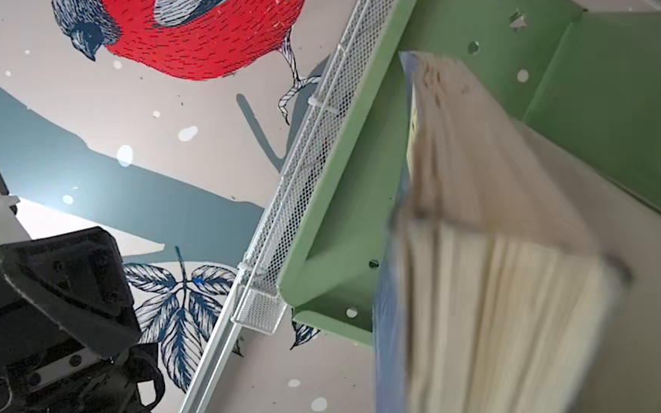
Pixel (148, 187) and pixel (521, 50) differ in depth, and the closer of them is pixel (521, 50).
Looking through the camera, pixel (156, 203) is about 69 centimetres away.
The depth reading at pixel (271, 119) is 66 centimetres.
